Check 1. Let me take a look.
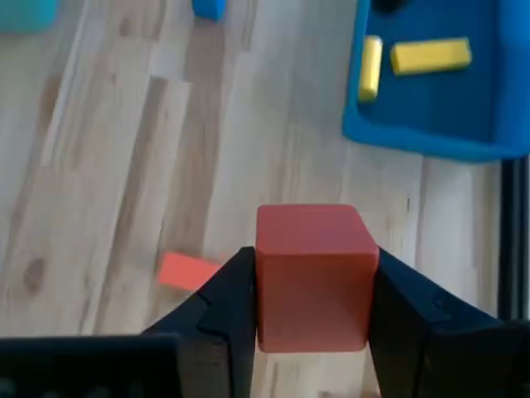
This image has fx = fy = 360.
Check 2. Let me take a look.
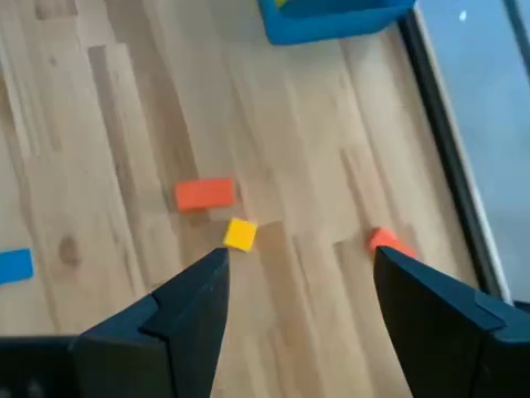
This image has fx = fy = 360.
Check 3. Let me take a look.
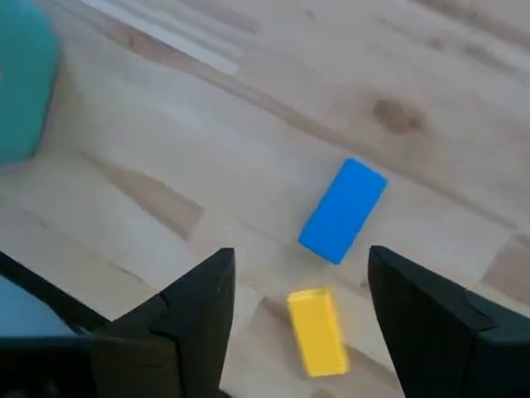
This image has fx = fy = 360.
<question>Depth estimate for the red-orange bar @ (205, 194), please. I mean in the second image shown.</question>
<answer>The red-orange bar @ (205, 194) sits about 39 centimetres away.</answer>
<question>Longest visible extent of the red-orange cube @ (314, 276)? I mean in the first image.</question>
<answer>Maybe 4 centimetres.</answer>
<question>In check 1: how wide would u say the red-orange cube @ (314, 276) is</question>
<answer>That'd be about 3 centimetres.</answer>
